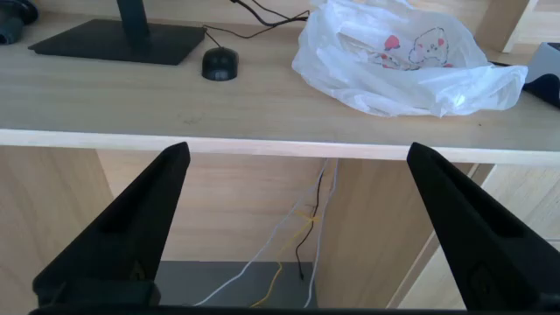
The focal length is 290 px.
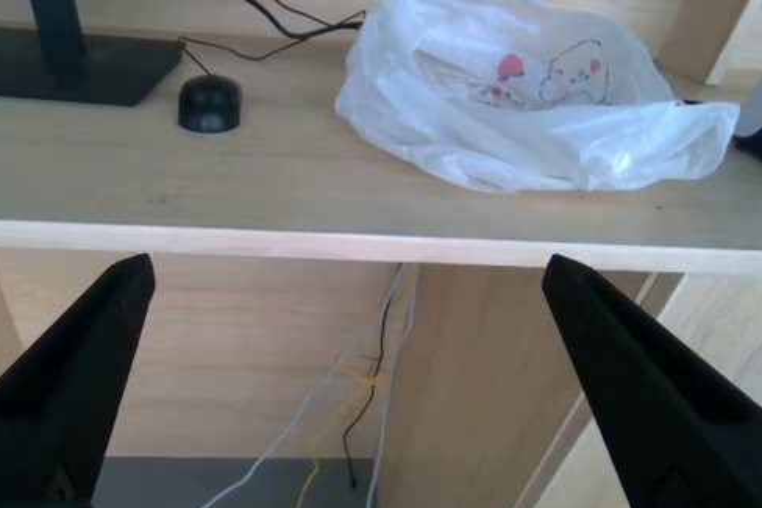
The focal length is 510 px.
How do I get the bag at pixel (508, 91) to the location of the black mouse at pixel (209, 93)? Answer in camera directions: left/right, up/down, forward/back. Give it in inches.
left 11.8, down 2.0, back 4.8
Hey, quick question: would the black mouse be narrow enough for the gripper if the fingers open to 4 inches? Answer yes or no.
Yes.
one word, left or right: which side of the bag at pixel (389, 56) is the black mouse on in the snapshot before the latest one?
left
